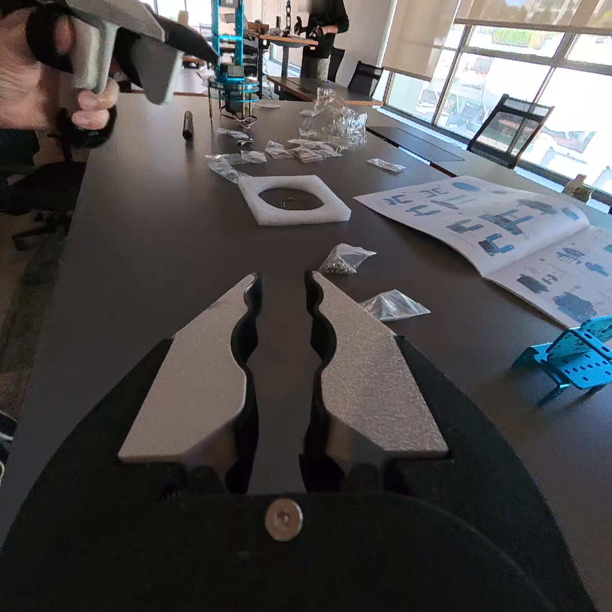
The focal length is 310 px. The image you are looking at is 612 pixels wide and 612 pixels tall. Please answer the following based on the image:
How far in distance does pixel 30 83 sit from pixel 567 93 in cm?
424.6

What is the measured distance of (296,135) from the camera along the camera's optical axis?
0.66m

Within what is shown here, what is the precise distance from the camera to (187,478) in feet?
0.21

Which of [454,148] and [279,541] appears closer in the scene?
[279,541]

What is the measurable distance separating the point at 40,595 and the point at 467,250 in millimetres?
387

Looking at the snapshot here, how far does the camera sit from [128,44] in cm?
23.8

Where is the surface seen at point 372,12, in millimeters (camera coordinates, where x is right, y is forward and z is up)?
(949, 4551, 4271)

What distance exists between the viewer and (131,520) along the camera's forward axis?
1.94 inches

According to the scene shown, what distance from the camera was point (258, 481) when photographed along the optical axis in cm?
16.0

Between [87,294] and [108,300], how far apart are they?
1.9cm

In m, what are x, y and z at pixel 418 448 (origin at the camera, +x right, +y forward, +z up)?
(0.023, 0.067, -0.029)

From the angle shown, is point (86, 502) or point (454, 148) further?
point (454, 148)

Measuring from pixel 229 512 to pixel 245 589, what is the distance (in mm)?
10

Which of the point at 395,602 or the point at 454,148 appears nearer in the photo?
the point at 395,602

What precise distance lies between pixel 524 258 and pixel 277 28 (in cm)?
463.5

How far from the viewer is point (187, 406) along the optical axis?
72 mm

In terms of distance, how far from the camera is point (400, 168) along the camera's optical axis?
562mm

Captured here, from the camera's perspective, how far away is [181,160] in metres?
0.47

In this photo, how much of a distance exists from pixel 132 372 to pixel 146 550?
4.5 centimetres

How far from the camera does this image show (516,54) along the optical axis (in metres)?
3.32

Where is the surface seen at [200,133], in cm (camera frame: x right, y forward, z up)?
(-20.4, 58.8, 33.3)
